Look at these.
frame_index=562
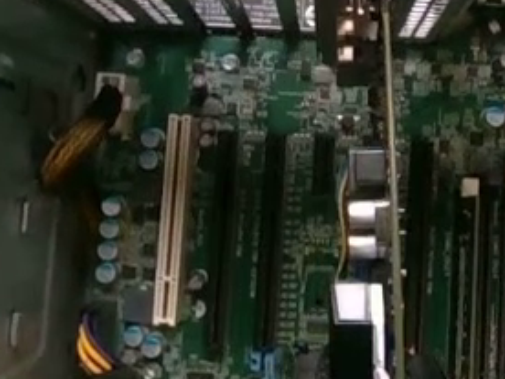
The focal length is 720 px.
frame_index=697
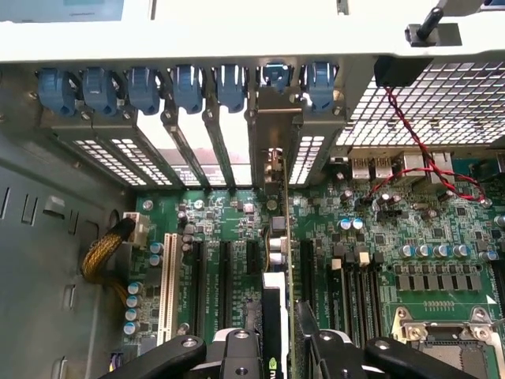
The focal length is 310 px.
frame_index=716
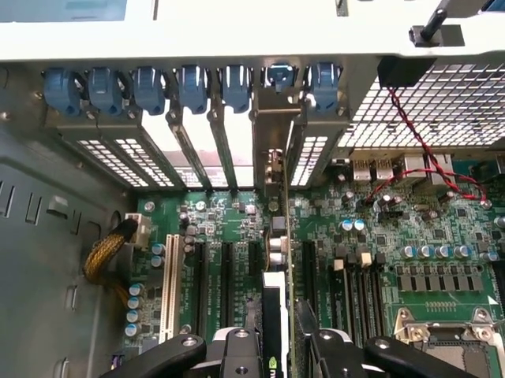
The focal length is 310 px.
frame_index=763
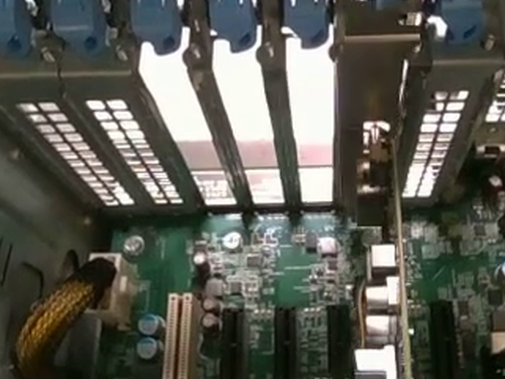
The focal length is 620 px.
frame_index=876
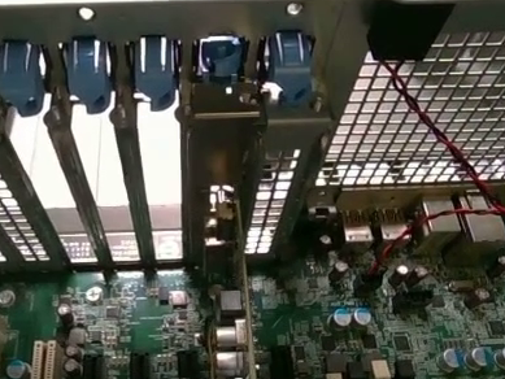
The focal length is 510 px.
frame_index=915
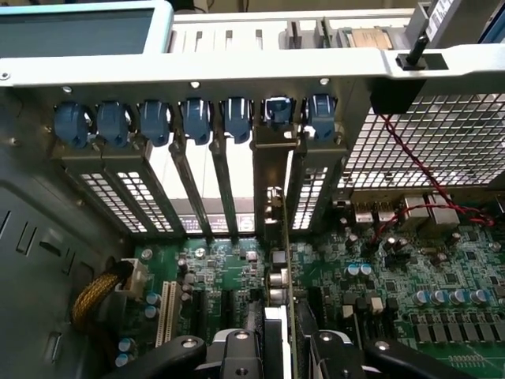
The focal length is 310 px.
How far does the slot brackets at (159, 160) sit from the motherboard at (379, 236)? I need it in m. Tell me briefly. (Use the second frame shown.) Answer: approx 0.172 m
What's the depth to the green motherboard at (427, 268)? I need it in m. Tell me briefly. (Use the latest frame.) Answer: 0.232 m or so.
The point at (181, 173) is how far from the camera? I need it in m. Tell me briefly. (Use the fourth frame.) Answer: Depth: 0.237 m.
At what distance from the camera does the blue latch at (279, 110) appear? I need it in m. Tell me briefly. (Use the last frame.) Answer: About 0.152 m.
